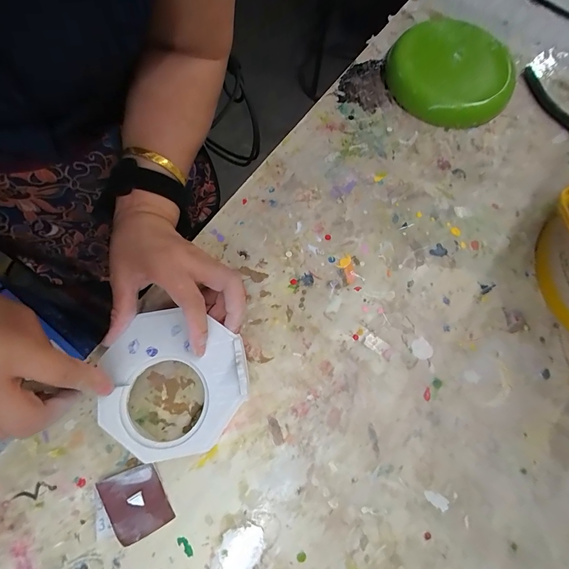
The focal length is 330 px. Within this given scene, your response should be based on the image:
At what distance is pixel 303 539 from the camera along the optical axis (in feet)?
0.88

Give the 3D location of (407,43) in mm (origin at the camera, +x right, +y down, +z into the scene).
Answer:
(145, -285, 392)

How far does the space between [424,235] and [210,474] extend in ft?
1.01

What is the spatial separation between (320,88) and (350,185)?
3.399 feet

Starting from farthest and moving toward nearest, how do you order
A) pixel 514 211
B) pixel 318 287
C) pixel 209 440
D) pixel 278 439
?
1. pixel 514 211
2. pixel 318 287
3. pixel 278 439
4. pixel 209 440

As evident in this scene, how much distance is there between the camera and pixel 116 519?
0.26 meters

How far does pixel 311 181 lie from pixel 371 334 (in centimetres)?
17.5

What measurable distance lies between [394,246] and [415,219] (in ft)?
0.13

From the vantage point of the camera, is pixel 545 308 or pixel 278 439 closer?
pixel 278 439

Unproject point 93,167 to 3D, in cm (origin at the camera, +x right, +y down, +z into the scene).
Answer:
(-20.7, -12.7, 35.9)

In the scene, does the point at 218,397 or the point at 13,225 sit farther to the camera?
the point at 13,225

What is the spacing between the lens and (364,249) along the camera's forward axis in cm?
34.5

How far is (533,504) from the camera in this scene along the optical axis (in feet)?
0.92

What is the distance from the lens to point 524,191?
370mm

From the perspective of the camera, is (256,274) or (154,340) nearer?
(154,340)

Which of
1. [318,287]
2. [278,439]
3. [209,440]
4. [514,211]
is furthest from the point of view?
[514,211]

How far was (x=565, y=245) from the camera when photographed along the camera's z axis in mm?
306

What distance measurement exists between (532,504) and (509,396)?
0.285ft

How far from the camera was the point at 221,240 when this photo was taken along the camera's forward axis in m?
0.34

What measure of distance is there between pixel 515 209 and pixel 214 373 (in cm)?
36.3

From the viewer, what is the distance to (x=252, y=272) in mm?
336

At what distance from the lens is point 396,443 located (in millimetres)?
294

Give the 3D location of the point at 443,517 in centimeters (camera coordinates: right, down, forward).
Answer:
(13.2, 19.3, 27.6)
